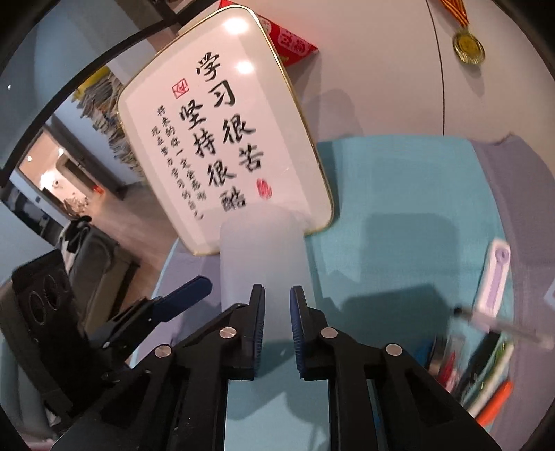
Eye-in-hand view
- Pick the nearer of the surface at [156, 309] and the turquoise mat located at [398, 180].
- the surface at [156, 309]
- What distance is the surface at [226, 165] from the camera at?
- 19.2 cm
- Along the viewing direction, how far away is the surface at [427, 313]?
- 12.9 cm
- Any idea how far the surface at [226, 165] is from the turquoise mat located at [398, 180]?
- 18.2 cm
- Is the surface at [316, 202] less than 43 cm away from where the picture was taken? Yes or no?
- yes
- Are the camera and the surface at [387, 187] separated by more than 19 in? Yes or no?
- no
